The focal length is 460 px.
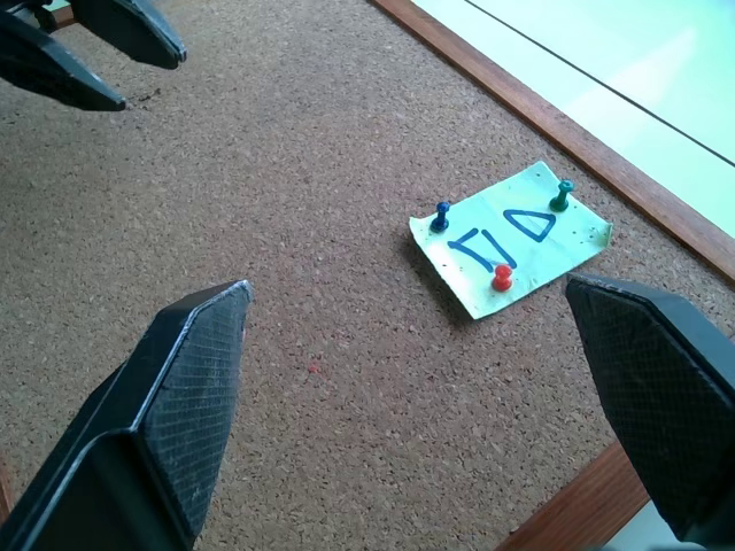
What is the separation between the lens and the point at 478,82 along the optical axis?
248 mm

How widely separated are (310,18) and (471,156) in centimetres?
15.0

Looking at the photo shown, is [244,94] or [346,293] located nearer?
[346,293]

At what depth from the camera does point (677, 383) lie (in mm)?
67

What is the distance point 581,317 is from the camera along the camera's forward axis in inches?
3.76

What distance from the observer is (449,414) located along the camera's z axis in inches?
6.27

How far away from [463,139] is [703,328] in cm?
17.7

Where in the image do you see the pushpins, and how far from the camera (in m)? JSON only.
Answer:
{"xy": [502, 277], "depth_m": 0.183}

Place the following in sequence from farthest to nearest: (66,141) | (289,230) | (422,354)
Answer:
(66,141) > (289,230) > (422,354)

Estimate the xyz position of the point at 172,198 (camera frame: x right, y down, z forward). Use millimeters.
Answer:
(-91, -37, 216)

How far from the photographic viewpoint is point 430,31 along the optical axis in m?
0.271

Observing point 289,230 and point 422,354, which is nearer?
point 422,354

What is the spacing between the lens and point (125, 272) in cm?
19.6

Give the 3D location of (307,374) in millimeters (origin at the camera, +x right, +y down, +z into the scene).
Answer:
(-20, 38, 169)

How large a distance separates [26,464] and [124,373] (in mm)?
135

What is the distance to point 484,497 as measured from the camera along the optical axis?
0.145 m

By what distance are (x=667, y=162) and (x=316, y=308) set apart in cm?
17.8

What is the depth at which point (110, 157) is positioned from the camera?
0.230m
